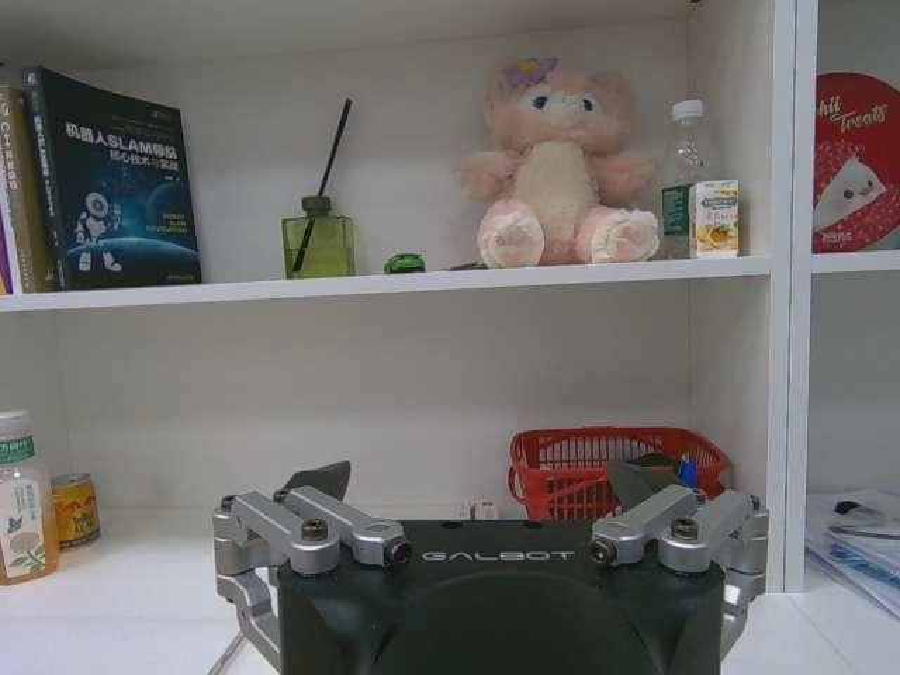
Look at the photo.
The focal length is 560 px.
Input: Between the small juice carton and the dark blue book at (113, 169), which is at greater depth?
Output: the dark blue book
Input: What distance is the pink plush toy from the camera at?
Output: 0.652 m
